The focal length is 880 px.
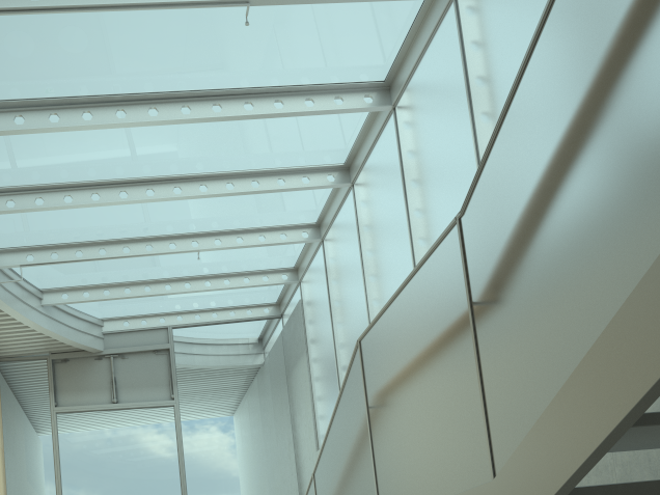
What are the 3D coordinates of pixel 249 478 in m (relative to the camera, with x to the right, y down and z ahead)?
(-1.34, 3.78, 14.28)

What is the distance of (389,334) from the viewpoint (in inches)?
168

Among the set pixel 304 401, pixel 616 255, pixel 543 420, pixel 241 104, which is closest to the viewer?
pixel 616 255

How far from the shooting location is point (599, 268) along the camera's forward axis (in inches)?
96.8

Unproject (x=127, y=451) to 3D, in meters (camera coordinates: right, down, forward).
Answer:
(-3.32, 3.26, 14.05)

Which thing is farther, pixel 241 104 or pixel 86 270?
pixel 86 270

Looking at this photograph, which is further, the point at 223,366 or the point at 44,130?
the point at 223,366

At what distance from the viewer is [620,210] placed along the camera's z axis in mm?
2375

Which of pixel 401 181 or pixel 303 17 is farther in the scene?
pixel 401 181

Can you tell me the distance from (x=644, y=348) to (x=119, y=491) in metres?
12.8

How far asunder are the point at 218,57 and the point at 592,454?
660cm

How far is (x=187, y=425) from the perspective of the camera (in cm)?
1443

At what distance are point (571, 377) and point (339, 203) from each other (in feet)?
29.3

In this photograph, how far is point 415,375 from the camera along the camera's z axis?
12.8ft

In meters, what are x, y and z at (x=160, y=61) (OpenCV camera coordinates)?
(-1.47, -1.54, 8.28)

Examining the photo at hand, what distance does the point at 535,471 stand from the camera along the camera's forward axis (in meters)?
2.72

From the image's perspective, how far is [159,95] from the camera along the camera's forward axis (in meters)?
8.77

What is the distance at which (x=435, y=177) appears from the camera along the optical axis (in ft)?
27.0

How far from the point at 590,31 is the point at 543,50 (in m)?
0.27

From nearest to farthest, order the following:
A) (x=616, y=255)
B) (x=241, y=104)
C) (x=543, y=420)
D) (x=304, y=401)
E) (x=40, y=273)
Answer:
1. (x=616, y=255)
2. (x=543, y=420)
3. (x=241, y=104)
4. (x=40, y=273)
5. (x=304, y=401)

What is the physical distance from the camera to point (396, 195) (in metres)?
9.28

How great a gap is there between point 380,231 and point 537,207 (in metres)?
7.01

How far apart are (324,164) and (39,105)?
11.3 ft
